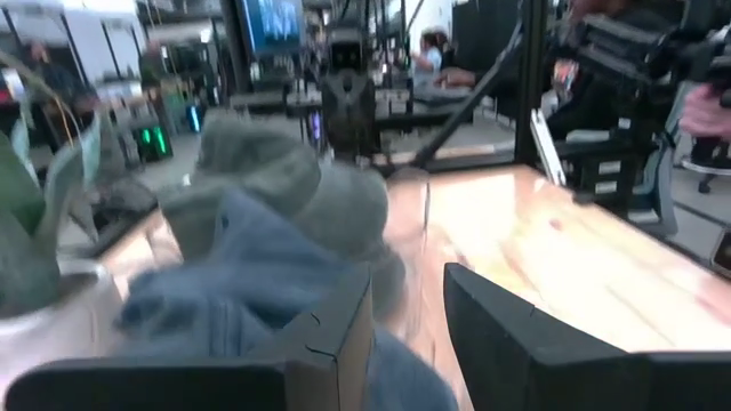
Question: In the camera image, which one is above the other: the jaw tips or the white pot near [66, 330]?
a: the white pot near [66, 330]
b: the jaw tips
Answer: b

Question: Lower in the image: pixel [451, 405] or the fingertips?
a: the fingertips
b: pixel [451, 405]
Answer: b

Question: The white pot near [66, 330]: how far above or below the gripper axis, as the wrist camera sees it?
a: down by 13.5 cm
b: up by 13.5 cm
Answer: a

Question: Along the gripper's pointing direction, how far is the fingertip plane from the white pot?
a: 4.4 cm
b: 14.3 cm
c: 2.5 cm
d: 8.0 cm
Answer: b

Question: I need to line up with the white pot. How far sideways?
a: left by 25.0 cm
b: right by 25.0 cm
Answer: a

